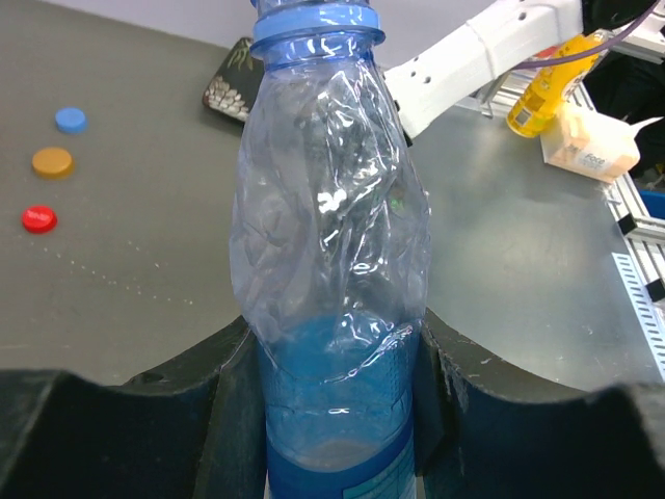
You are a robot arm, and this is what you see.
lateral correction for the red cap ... left
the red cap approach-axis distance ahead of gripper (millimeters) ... 208
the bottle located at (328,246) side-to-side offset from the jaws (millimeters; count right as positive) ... -3
